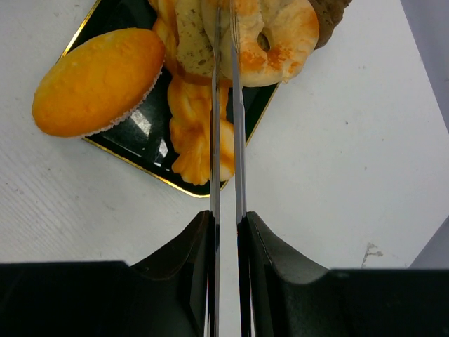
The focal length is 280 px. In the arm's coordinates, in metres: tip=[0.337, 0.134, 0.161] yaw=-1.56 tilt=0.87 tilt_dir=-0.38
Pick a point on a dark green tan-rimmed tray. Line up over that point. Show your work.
Dark green tan-rimmed tray: pixel (139, 140)
Where the gripper would land: (173, 179)
Gap right in the image: about -0.029 m
Gap up in the image: about 0.037 m
Image right, in the arm's axes = (cos(yaw), sin(yaw)) = (cos(-1.56), sin(-1.56)) = (0.011, -1.000)
Image up, in the arm's axes = (-sin(yaw), cos(yaw)) = (1.000, 0.011)
Move = gap right * image right + gap up * image up = -0.029 * (0.011, -1.000) + 0.037 * (1.000, 0.011) = (0.037, 0.029) m
New position = tip + move = (0.337, 0.134) + (0.037, 0.029) = (0.374, 0.163) m
Length of the move = sqrt(0.037^2 + 0.029^2) = 0.047 m
Lined up before moving (within 0.02 m)? 0.047 >= 0.02, so no
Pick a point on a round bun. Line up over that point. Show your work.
Round bun: pixel (95, 86)
Where the gripper would land: (173, 179)
Gap right in the image: about -0.064 m
Gap up in the image: about 0.076 m
Image right, in the arm's axes = (cos(yaw), sin(yaw)) = (cos(-1.56), sin(-1.56)) = (0.011, -1.000)
Image up, in the arm's axes = (-sin(yaw), cos(yaw)) = (1.000, 0.011)
Move = gap right * image right + gap up * image up = -0.064 * (0.011, -1.000) + 0.076 * (1.000, 0.011) = (0.075, 0.065) m
New position = tip + move = (0.337, 0.134) + (0.075, 0.065) = (0.412, 0.199) m
Length of the move = sqrt(0.075^2 + 0.065^2) = 0.099 m
Lined up before moving (within 0.02 m)? 0.099 >= 0.02, so no
